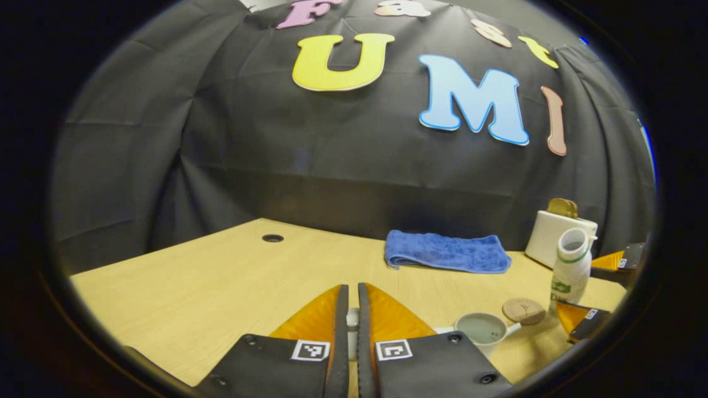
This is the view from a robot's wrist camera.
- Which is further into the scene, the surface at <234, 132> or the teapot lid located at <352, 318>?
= surface at <234, 132>
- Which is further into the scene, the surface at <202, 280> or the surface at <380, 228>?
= surface at <380, 228>
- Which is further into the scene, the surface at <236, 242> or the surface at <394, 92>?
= surface at <394, 92>
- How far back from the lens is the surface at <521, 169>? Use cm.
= 46.7
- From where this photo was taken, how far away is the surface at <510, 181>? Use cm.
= 48.4
